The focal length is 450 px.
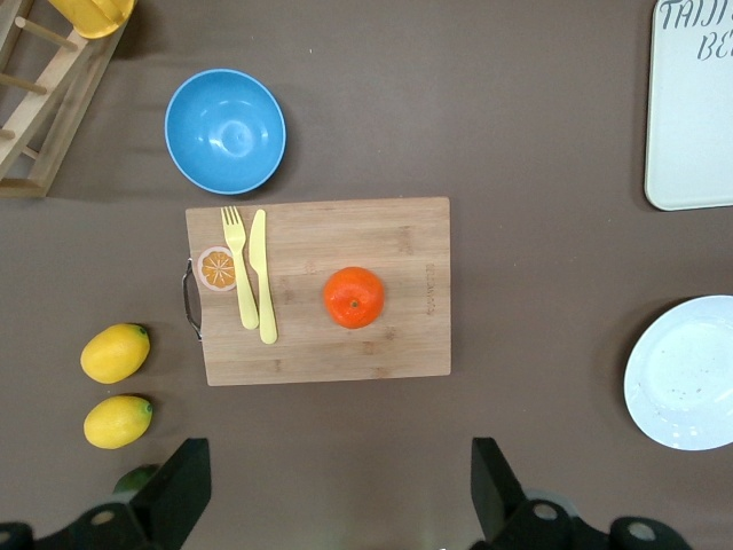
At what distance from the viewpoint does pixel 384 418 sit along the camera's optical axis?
62.4cm

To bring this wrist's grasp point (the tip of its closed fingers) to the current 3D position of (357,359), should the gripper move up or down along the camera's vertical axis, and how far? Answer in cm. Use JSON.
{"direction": "down", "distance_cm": 4.4}

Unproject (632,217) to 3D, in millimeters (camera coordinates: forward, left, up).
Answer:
(576, -343, 82)

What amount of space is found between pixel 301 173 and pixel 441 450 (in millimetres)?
430

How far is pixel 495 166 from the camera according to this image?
22.05 inches

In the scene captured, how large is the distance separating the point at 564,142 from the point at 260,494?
638 millimetres

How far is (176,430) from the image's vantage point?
0.620 m

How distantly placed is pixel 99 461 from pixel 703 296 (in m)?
0.875

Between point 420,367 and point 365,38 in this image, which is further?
point 420,367

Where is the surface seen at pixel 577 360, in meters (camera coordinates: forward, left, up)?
(0.614, -0.288, -0.112)

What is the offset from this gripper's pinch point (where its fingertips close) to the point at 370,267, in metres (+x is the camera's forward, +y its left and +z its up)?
(0.406, -0.011, 0.078)

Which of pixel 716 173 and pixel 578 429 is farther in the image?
pixel 578 429

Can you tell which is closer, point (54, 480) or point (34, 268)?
point (34, 268)

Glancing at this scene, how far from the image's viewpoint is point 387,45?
1.736ft

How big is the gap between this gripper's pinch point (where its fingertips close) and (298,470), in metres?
0.526

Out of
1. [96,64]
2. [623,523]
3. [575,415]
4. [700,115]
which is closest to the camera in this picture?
[623,523]

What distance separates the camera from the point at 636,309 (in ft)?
1.972

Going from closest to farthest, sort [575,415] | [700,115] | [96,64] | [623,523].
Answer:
1. [623,523]
2. [96,64]
3. [700,115]
4. [575,415]

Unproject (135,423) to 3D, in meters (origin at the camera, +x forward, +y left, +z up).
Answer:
(0.571, 0.304, -0.186)

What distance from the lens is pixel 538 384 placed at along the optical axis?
0.619m

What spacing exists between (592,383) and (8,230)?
2.637 ft

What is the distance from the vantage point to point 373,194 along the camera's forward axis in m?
0.564

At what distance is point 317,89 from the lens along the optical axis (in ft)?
1.764

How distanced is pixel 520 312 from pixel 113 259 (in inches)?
21.26

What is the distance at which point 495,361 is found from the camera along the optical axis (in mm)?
611

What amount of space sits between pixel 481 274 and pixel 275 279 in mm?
269

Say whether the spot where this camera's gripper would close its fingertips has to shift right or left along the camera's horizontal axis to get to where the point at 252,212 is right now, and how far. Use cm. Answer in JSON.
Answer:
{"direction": "left", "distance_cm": 13.6}
